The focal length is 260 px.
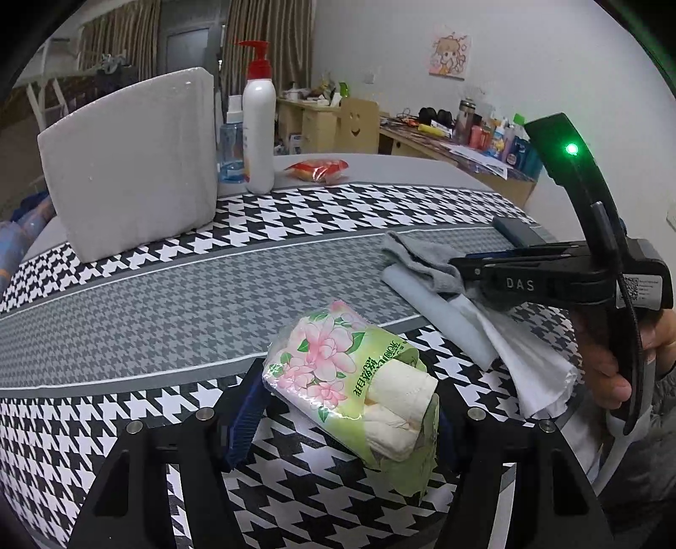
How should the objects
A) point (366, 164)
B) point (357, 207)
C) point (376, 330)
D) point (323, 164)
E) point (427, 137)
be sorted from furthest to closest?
point (427, 137), point (366, 164), point (323, 164), point (357, 207), point (376, 330)

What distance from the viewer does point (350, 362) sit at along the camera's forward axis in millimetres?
97

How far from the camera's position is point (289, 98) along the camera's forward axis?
201.8cm

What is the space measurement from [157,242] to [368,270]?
0.695 feet

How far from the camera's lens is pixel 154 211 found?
19.2cm

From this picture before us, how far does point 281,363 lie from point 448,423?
68 mm

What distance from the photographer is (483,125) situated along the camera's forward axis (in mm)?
891

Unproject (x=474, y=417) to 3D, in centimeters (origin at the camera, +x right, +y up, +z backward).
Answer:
(4.4, -4.1, -7.1)

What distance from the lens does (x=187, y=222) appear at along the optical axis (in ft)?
0.719

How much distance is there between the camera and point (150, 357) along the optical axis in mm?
132

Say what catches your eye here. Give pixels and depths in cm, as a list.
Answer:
- floral green tissue pack (338, 372): 9.7 cm
- houndstooth tablecloth (169, 305): 16.4 cm
- white cloth (523, 350): 14.0 cm
- grey cloth (418, 257): 19.7 cm
- pale folded cloth (427, 305): 18.0 cm
- blue spray bottle (231, 142): 28.9 cm

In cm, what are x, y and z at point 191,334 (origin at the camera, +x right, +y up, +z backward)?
(-9.8, -2.6, -15.0)

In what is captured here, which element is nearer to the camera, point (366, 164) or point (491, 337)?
point (491, 337)

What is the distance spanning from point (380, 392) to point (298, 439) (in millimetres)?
57

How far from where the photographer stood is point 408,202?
0.326 meters

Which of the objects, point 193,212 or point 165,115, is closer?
point 165,115

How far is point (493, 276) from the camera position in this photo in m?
0.131

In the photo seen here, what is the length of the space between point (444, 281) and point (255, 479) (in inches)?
6.87
